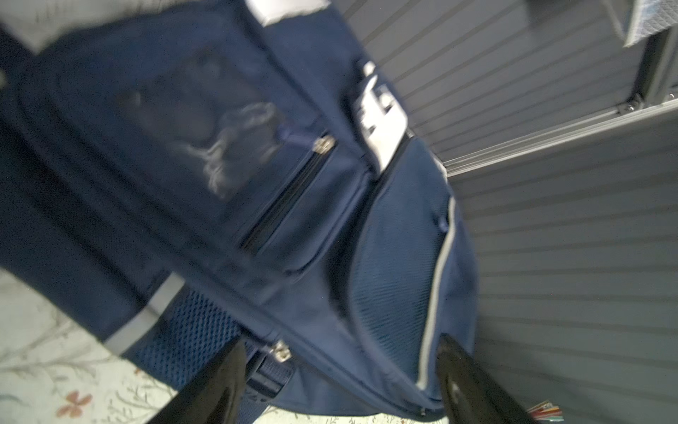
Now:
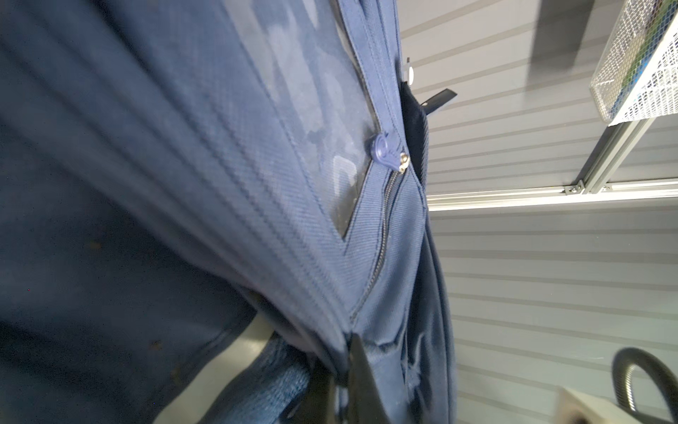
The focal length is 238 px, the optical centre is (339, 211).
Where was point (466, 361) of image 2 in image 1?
[527, 315]
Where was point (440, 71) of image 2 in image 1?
[430, 44]
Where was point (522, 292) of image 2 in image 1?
[581, 235]
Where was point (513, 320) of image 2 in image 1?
[574, 266]
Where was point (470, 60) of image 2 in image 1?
[458, 23]
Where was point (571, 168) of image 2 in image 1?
[621, 85]
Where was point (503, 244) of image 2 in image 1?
[551, 188]
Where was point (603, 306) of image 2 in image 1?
out of view
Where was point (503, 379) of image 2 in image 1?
[570, 327]
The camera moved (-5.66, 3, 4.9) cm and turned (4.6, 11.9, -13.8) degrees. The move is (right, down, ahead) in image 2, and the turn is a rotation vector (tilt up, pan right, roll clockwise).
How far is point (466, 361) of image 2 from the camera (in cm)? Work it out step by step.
Match in image 1: (527, 315)
Lens distortion: small, but non-square pixels can throw off triangulation
Estimated depth ≈ 62.2 cm
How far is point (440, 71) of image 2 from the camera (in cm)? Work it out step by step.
Match in image 1: (430, 44)
Lens distortion: small, but non-square pixels can throw off triangulation
Estimated depth ≈ 45.1 cm
